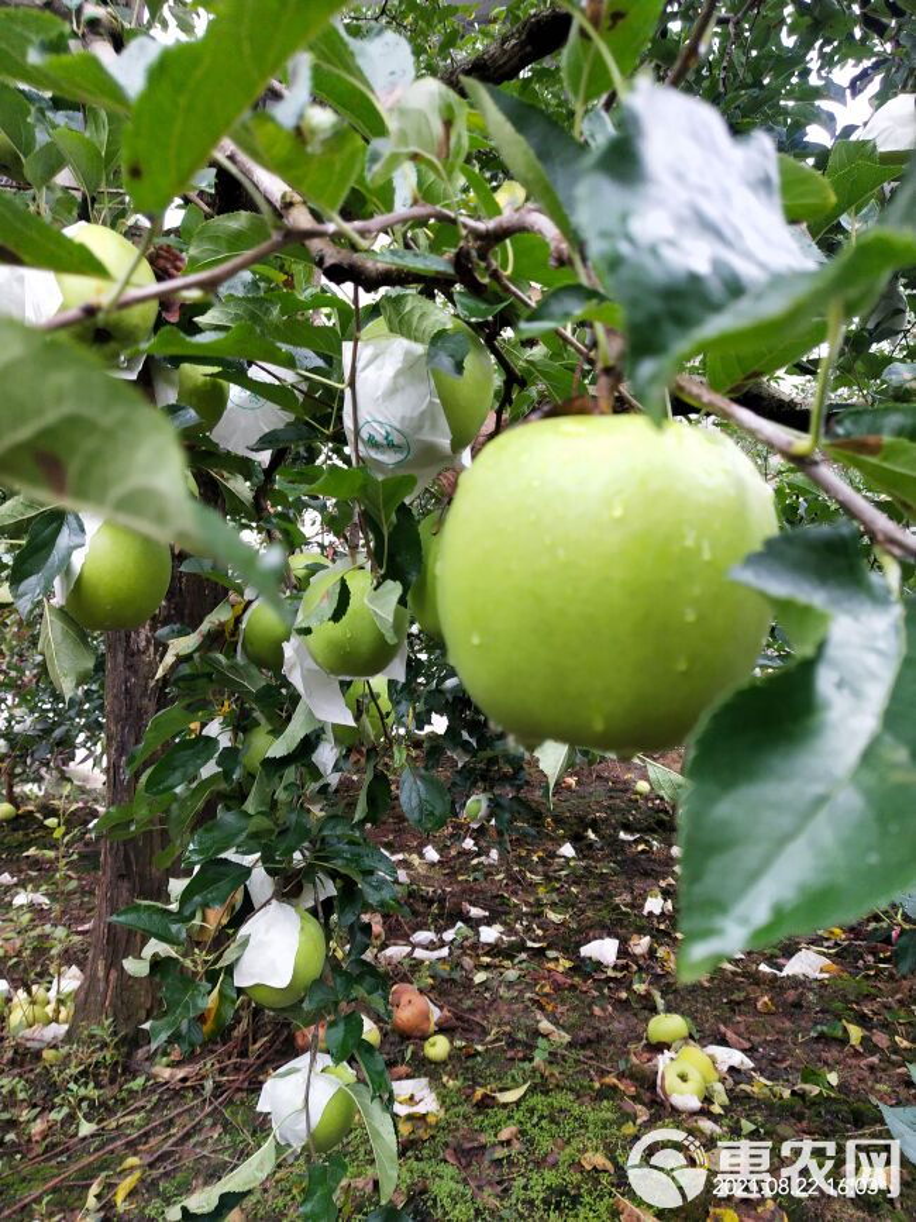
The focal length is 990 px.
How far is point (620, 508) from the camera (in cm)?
22.5
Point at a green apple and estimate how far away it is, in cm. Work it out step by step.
Position in the image: (603, 579)
Opposite edges: (516, 735), (688, 427)
Span in the image = √((688 - 516)² + (735 - 427)²) = 353 px
Real span ≈ 8.2 cm
Distance = focal length × real span / span in the image = 990 × 8.2 / 353 = 23.0 cm
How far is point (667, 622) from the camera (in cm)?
22.7
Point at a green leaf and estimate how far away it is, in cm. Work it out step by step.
Position in the image: (805, 766)
Opposite edges: (754, 947), (856, 533)
Span in the image = √((856 - 754)² + (947 - 533)²) = 426 px
Real span ≈ 8.7 cm
Distance = focal length × real span / span in the image = 990 × 8.7 / 426 = 20.2 cm
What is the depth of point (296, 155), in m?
0.23
